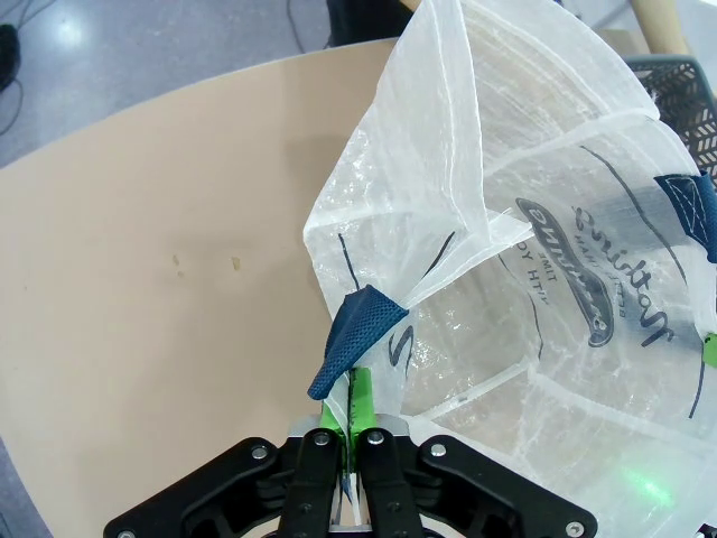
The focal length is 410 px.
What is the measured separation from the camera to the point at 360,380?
137 mm

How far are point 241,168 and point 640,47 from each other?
59.5 centimetres

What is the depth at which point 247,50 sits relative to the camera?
1244 mm

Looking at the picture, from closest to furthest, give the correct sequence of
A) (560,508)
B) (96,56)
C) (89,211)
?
(560,508) < (89,211) < (96,56)

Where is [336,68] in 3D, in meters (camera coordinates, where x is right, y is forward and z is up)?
(-0.022, 0.382, 0.211)

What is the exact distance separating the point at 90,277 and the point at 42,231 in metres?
0.083

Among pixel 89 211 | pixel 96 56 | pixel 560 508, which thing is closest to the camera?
pixel 560 508

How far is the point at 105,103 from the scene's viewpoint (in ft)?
3.878

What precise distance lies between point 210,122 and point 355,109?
0.479 ft

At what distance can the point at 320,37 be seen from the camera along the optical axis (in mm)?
1278

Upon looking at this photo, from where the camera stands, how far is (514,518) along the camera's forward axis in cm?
7.3

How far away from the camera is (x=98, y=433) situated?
34.9 cm

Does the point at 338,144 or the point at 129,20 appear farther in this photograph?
the point at 129,20

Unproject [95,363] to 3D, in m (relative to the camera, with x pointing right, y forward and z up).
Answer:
(-0.268, 0.350, -0.091)

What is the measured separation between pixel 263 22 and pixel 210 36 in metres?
0.200

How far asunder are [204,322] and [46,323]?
0.186 m

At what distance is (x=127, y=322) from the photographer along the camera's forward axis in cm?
35.5

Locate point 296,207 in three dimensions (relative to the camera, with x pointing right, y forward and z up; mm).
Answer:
(-58, 378, 63)

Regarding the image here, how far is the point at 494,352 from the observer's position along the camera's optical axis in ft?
1.307

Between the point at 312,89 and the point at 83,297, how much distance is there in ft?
1.031

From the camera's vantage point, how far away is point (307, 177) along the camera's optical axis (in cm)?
38.0

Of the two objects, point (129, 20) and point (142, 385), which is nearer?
point (142, 385)
